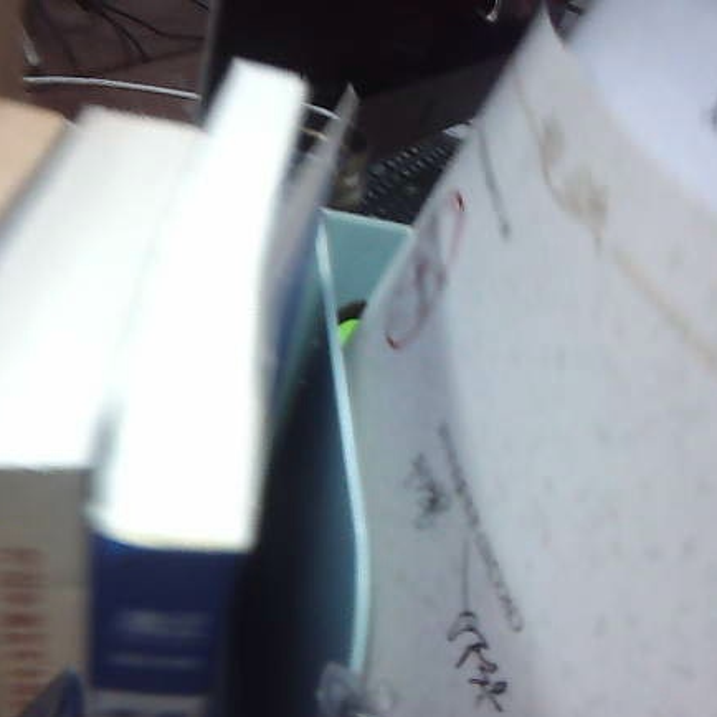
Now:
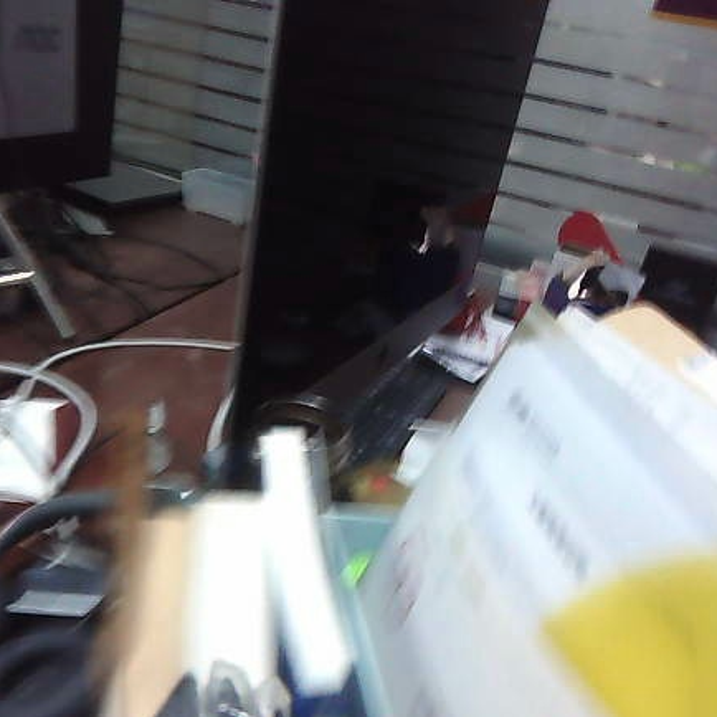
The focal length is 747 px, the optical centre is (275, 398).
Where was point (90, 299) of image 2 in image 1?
[72, 35]
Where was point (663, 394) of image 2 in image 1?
out of view
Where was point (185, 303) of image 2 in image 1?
[190, 54]
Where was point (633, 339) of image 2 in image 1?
out of view
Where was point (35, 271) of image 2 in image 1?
out of view
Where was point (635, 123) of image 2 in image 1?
out of view
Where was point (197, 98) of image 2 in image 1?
out of view
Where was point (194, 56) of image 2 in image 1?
out of view
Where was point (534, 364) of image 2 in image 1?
out of view
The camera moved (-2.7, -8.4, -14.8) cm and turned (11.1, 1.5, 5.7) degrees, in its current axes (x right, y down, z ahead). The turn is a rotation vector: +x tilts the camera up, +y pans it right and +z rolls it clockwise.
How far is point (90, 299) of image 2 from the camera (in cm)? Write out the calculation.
Same point in image 1: (72, 35)
Lens distortion: small
Without the rotation = (72, 35) rotated by (-11.1, -1.5, -5.7) degrees = (39, 219)
Parallax in y = 219 − 299 = -80 px
Pixels from centre = 219 − 398 = -179 px
Depth = (focal length × move down − pixels from centre × move ahead) / parallax = (747 × (-8.4) − (-179) × (-14.8)) / (-80) = (-6274.8 − 2649.2) / (-80) = -8924 / (-80) = 111.5 cm
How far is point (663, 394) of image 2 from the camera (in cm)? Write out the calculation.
Same point in image 1: out of view, so can't triangulate
Depth ≈ 28.7 cm
